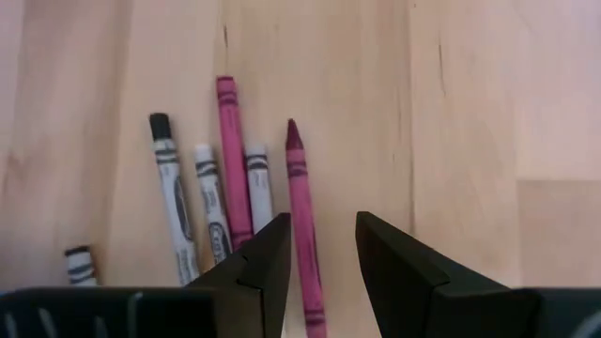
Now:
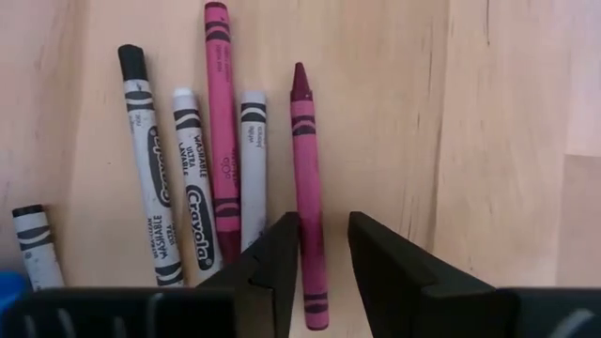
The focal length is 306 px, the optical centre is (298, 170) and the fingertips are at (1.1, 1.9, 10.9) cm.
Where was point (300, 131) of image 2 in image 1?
[293, 174]
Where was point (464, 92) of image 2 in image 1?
[429, 134]
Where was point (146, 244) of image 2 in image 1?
[175, 274]
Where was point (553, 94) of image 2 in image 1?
[501, 132]
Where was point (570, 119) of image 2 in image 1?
[517, 151]
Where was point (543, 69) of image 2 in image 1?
[491, 112]
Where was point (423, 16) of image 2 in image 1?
[390, 76]
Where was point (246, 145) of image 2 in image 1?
[253, 188]
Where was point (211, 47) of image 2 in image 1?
[223, 111]
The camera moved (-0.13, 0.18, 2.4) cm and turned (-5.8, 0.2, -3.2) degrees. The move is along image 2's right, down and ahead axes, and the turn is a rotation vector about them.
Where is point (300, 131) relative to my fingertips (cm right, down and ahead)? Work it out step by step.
In image 1: (293, 174)
Lens distortion: small
With the camera's turn undone = (293, 174) rotated by (5.8, -0.2, 3.2) degrees = (293, 143)
Shift in y = 143 - 131 = 12 px
Pixels from centre = 143 - 170 = -27 px
Depth = (focal length × move down - pixels from centre × move ahead) / shift = (306 × 0.18 - (-27) × 2.4) / 12 = (55.08 - (-64.8)) / 12 = 119.88 / 12 = 10.0 cm
Right of the camera = (x - centre x) × depth / focal length = (300 - 298) × 10.0 / 306 = 0.1 cm
Down from the camera = (y - centre y) × depth / focal length = (131 - 170) × 10.0 / 306 = -1.3 cm
From the fingertips = (right, down, depth) - fingertips = (0.1, -1.3, 10.0) - (1.1, 1.9, 10.9) = (-1.0, -3.2, -0.9) cm
Is that point where the fingertips would close? no
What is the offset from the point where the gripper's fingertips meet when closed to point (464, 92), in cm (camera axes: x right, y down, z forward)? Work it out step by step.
In image 1: (429, 134)
Lens distortion: small
With the camera's turn undone = (429, 134) rotated by (5.8, -0.2, 3.2) degrees = (433, 110)
Shift in x = 433 - 464 = -31 px
Pixels from centre = 433 - 298 = 135 px
Depth = (focal length × move right - pixels from centre × move ahead) / shift = (306 × (-0.13) - 135 × 2.4) / (-31) = (-39.78 - 324) / (-31) = -363.78 / (-31) = 11.7 cm
Right of the camera = (x - centre x) × depth / focal length = (464 - 298) × 11.7 / 306 = 6.3 cm
Down from the camera = (y - centre y) × depth / focal length = (92 - 170) × 11.7 / 306 = -3.0 cm
From the fingertips = (right, down, depth) - fingertips = (6.3, -3.0, 11.7) - (1.1, 1.9, 10.9) = (5.2, -4.9, 0.8) cm
Is that point where the fingertips would close? no
